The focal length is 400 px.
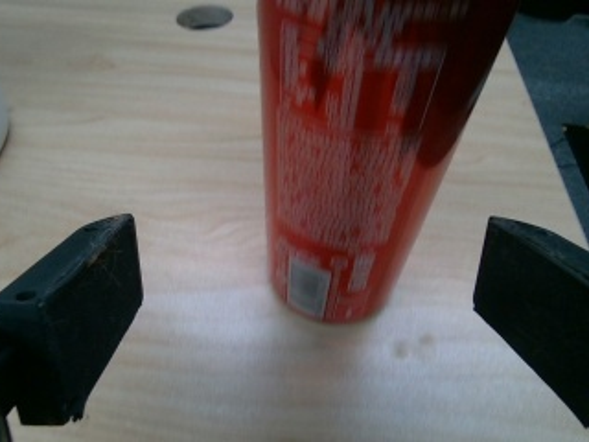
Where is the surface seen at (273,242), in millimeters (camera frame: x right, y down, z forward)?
(-8, 8, 148)

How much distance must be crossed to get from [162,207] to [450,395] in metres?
0.15

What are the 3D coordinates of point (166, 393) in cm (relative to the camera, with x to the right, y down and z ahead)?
(-4.8, 6.5, 14.8)

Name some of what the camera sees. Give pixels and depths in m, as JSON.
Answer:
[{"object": "can", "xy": [361, 155], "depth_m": 0.104}]

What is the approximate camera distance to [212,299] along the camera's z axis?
0.567ft

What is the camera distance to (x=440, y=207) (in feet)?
0.69

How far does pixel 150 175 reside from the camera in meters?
0.22

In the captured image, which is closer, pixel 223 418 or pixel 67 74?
pixel 223 418

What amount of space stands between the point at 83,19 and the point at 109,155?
192mm

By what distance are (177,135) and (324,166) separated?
0.524 feet

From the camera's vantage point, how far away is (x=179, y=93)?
0.27 metres

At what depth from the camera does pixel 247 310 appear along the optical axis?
171 millimetres

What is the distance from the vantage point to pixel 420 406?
0.15 m

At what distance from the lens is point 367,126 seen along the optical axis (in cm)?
9.8

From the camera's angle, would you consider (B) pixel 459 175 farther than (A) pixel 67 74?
No

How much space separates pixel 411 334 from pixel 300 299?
0.161 ft

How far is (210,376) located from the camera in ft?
0.50

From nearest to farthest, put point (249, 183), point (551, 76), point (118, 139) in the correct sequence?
point (249, 183) → point (118, 139) → point (551, 76)
